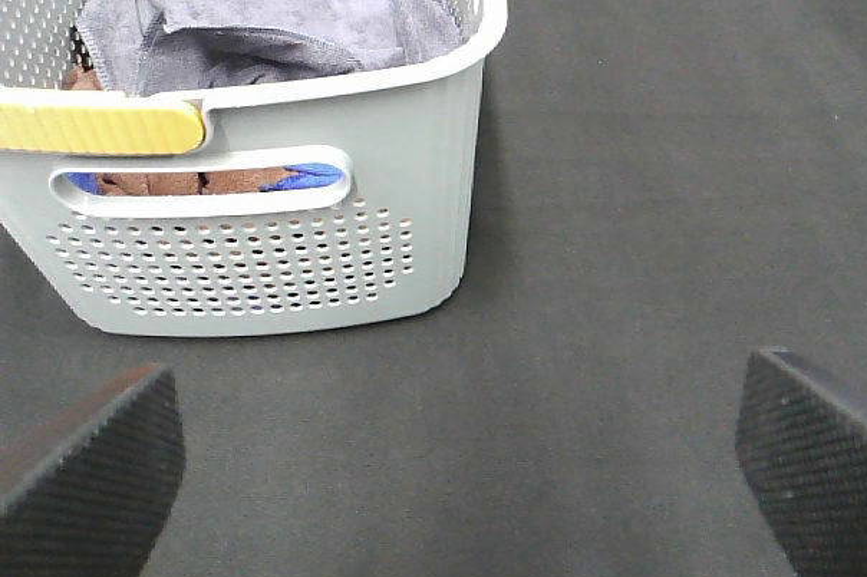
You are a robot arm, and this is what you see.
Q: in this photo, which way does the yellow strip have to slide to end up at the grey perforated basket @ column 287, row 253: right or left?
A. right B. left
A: A
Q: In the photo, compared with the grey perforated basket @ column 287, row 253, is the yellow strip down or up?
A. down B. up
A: B
